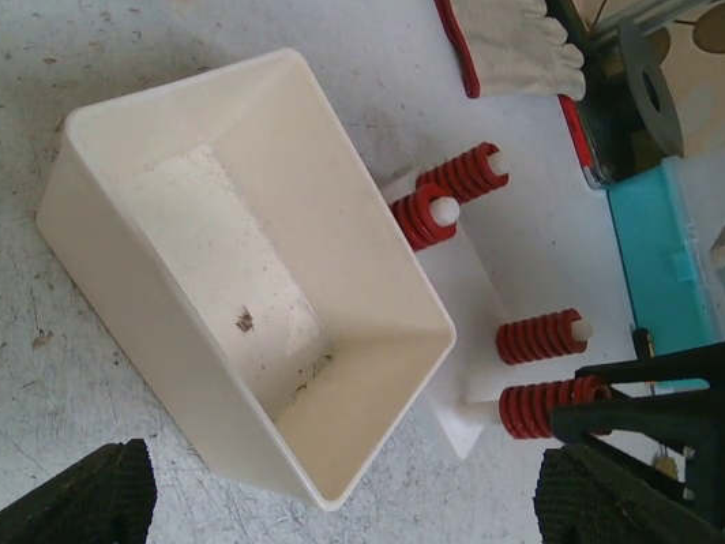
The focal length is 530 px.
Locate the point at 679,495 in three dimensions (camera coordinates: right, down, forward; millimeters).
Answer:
(130, 92, 217)

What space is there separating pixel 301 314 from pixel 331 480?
4.16 inches

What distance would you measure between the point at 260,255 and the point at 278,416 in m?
0.079

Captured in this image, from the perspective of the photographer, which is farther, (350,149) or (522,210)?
(522,210)

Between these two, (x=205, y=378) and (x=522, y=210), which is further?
(x=522, y=210)

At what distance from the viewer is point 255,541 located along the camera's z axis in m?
0.224

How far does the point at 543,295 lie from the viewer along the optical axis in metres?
0.476

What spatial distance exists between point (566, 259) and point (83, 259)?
459 millimetres

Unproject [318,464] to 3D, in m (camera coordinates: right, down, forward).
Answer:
(-0.017, 0.072, 0.198)

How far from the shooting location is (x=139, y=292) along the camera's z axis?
0.542ft

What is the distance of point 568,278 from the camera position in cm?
52.4

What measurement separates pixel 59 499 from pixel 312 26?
337 mm

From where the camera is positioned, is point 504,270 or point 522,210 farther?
point 522,210

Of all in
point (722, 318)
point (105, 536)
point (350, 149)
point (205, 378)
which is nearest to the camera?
point (105, 536)

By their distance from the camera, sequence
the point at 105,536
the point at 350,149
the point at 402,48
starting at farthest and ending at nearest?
the point at 402,48 > the point at 350,149 > the point at 105,536

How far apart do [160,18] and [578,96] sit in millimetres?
499

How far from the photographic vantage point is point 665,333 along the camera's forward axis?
0.596m

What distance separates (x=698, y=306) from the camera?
0.575 meters

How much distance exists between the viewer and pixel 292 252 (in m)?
0.267

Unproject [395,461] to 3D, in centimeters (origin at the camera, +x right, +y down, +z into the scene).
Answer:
(1.9, 10.6, 29.5)

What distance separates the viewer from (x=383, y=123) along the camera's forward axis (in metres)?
0.372

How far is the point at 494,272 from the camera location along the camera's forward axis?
426 mm

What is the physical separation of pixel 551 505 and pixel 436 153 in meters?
0.347
